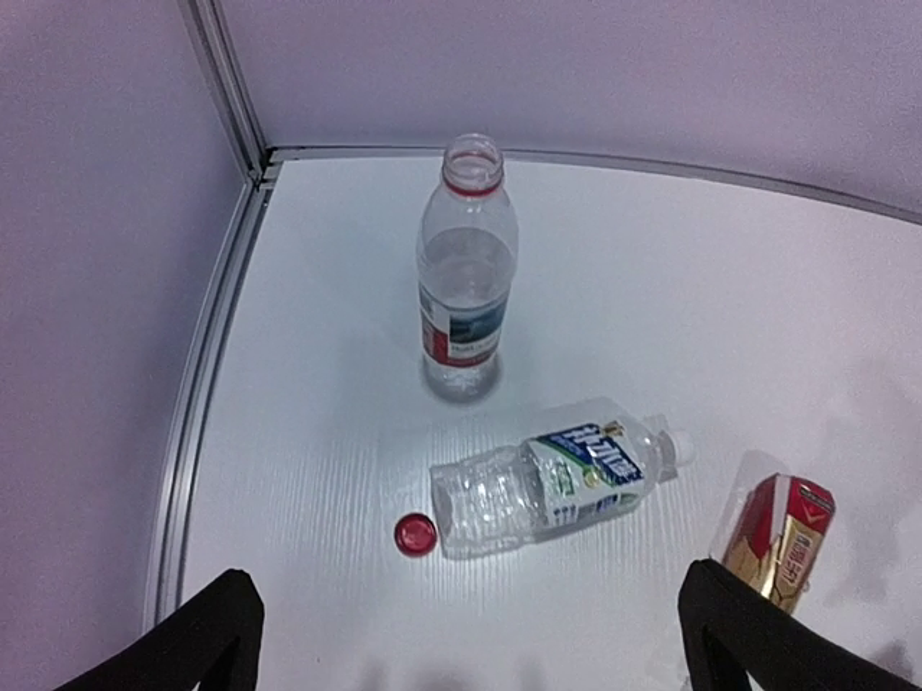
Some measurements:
Prompt: If the green-blue labelled bottle at [555, 480] drifted to the left in the image and the red cap at [415, 534] didn't move, would the two get closer horizontally?
Response: yes

Prompt: If a detector's box for the red cap at [415, 534] landed squarely on the green-blue labelled bottle at [555, 480], is the box displaced to the right or left of where it belongs?
Response: right

